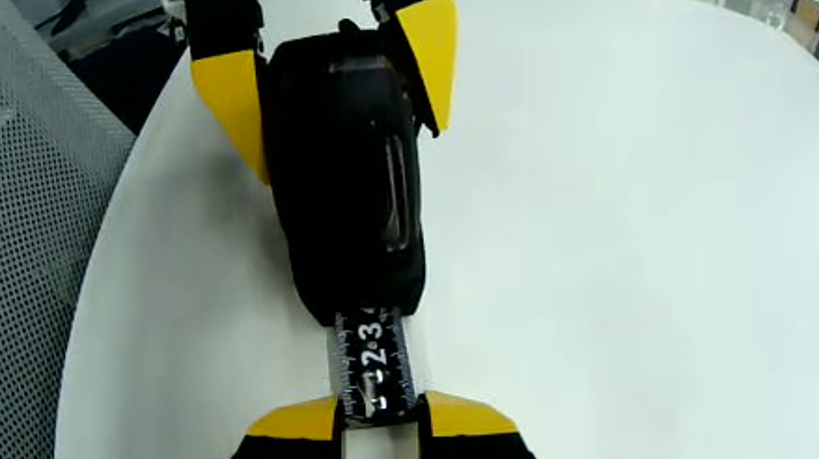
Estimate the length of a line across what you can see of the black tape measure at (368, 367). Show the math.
Real size ≈ 2.2 cm
Edge pixels: (339, 371), (408, 363)
Size in pixels = √((408 − 339)² + (371 − 363)²) = 69 px
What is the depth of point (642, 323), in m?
0.135
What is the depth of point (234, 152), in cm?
21.7
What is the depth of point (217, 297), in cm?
15.6
